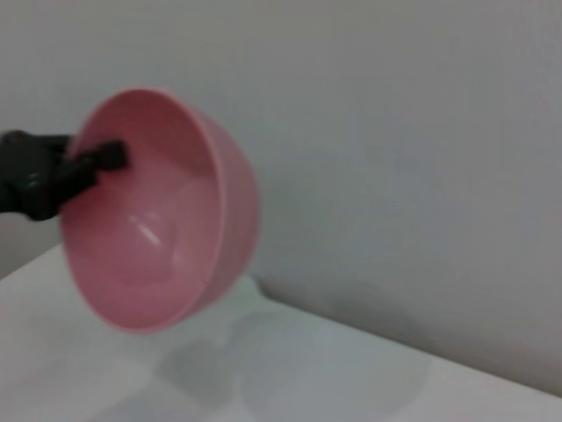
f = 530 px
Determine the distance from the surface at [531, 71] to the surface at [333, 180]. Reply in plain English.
The surface at [531, 71] and the surface at [333, 180] are 6.9 in apart.
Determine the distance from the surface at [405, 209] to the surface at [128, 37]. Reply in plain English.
The surface at [405, 209] and the surface at [128, 37] are 11.6 in apart.
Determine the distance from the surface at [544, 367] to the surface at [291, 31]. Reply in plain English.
The surface at [544, 367] and the surface at [291, 31] are 12.4 in apart.
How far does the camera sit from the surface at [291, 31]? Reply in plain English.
The depth of the surface at [291, 31] is 14.7 in.
